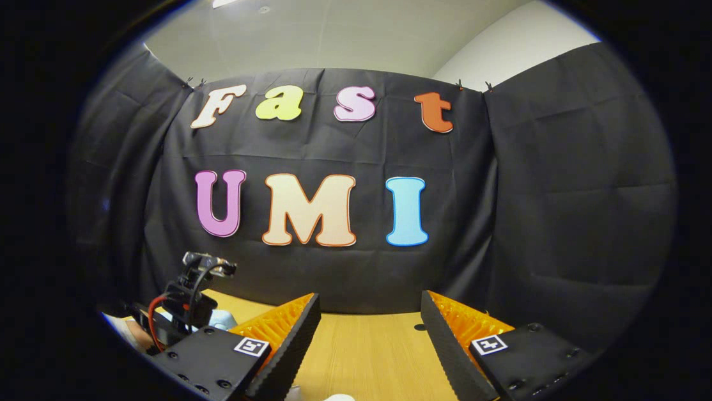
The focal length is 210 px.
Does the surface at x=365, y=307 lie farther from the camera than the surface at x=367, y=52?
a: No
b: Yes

a: No

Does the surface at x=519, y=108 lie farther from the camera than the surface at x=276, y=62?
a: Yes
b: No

b: No

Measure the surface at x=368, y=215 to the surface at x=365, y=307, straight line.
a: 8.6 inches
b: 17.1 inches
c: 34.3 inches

b: 17.1 inches

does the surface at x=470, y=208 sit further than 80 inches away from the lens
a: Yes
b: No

b: No

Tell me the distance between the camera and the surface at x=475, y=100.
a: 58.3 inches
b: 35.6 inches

b: 35.6 inches

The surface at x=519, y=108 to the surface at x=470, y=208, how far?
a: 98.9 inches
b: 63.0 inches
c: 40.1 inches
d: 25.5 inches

d: 25.5 inches

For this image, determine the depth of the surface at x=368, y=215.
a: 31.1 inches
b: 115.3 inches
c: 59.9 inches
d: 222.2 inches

a: 31.1 inches

